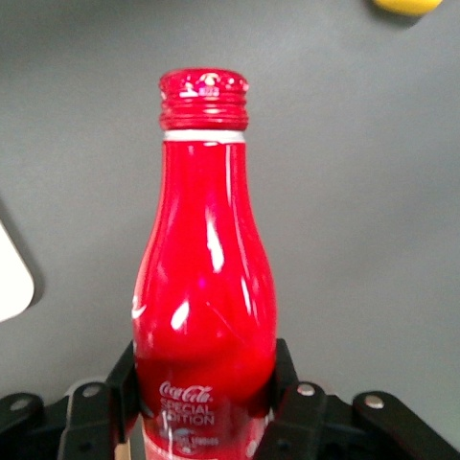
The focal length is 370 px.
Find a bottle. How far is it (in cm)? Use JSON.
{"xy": [204, 301], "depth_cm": 11.0}
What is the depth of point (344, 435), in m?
0.095
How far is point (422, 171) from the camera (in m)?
0.443
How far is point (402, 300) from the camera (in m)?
0.479
